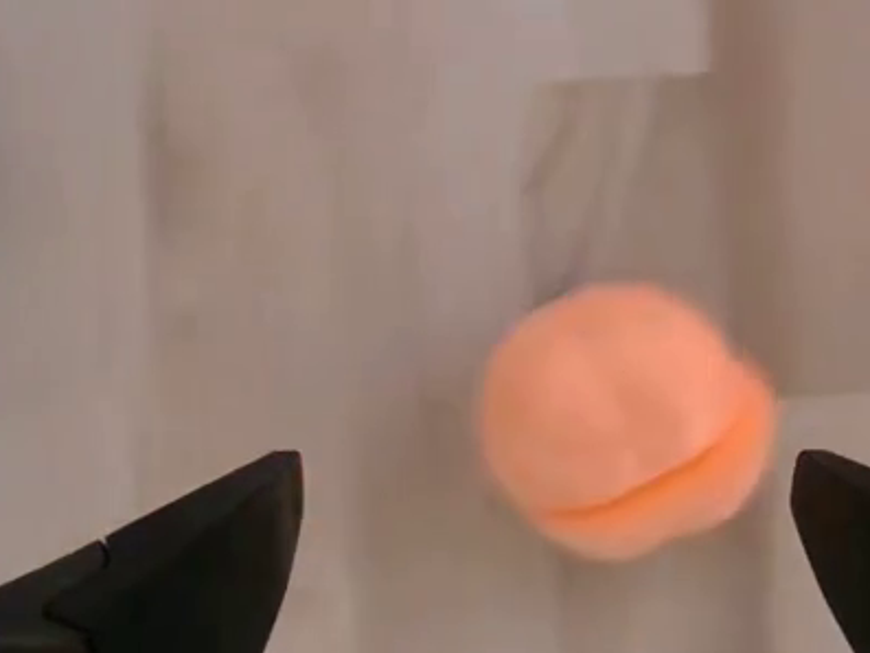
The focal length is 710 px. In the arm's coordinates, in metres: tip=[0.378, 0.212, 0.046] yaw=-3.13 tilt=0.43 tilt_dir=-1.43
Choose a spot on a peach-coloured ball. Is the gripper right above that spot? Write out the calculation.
Peach-coloured ball: at (623, 421)
Where the gripper would land: (554, 459)
Offset right in the image ≈ 0.014 m
Offset up in the image ≈ 0.009 m
Image right, in the arm's axes = (cos(yaw), sin(yaw)) = (cos(-3.13), sin(-3.13)) = (-1.000, -0.012)
Image up, in the arm's axes = (-sin(yaw), cos(yaw)) = (0.012, -1.000)
Move = offset right * image right + offset up * image up = 0.014 * (-1.000, -0.012) + 0.009 * (0.012, -1.000) = (-0.014, -0.009) m
Goal = tip + move = (0.378, 0.212) + (-0.014, -0.009) = (0.364, 0.203) m
Length of the move = sqrt((-0.014)^2 + (-0.009)^2) = 0.017 m
Lined up (within 0.02 m)? 0.017 < 0.02, so yes
